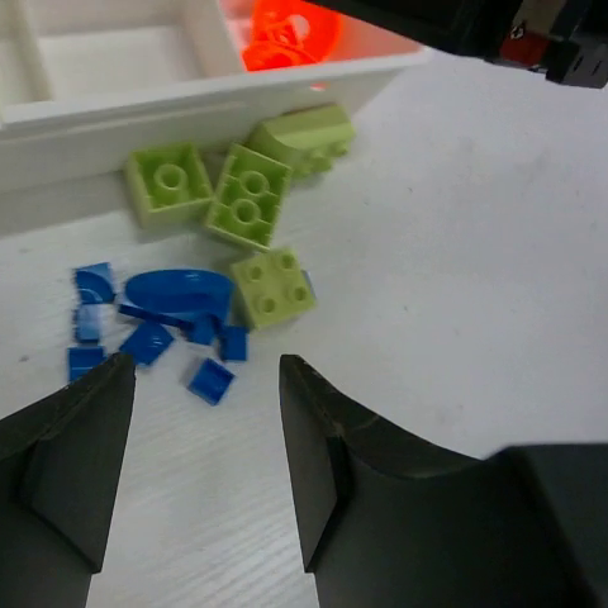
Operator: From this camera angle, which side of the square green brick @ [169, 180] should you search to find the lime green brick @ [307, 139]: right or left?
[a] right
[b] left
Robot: [a]
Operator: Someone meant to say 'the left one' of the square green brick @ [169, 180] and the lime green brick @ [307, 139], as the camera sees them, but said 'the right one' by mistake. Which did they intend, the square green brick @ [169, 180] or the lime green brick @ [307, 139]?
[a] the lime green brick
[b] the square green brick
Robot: [b]
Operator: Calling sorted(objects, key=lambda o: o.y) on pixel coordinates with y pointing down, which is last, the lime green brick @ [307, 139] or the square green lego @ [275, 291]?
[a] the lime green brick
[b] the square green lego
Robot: [b]
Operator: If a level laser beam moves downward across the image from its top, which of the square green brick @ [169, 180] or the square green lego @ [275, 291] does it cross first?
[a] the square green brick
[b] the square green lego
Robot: [a]
